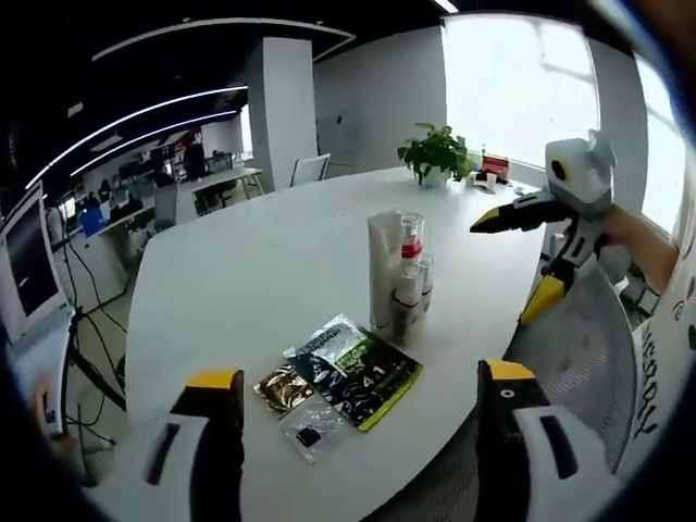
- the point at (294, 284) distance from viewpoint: 17.4 inches
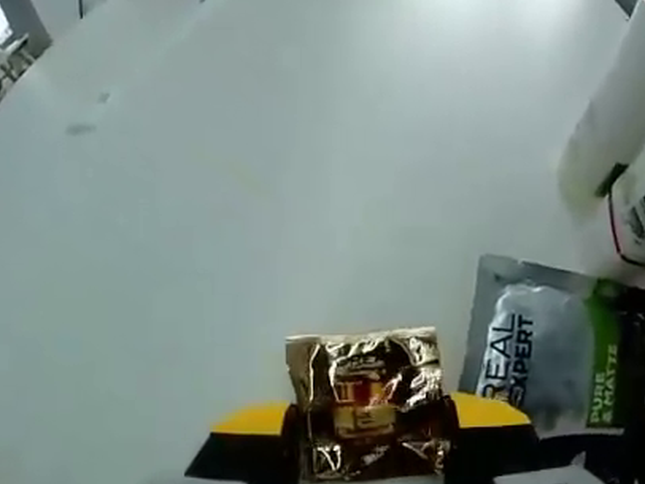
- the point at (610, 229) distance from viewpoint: 4.3 inches
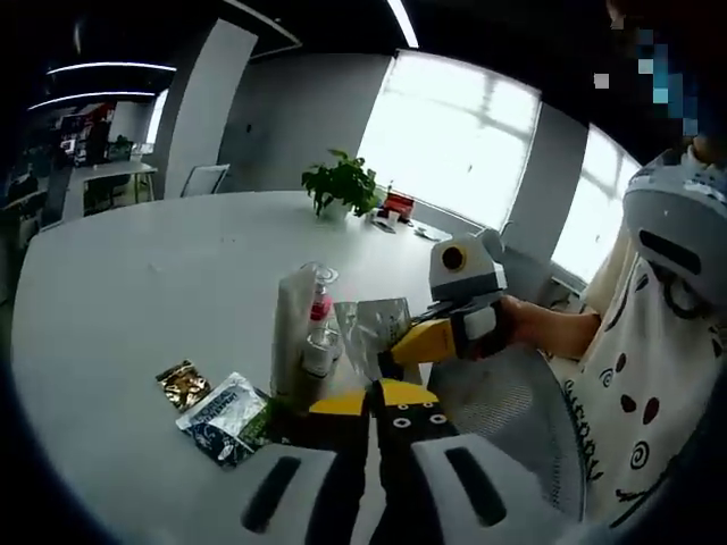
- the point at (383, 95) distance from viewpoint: 82.8 inches
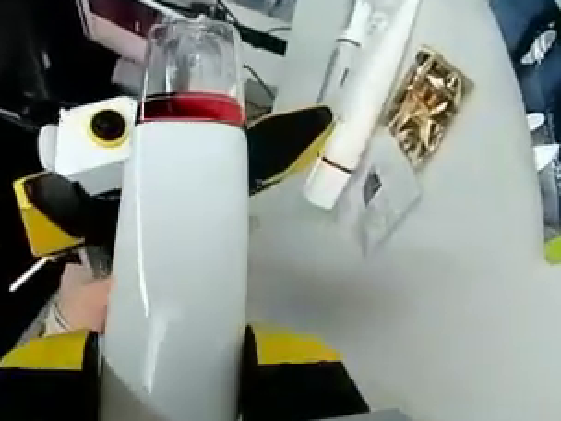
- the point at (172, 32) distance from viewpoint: 4.5 inches
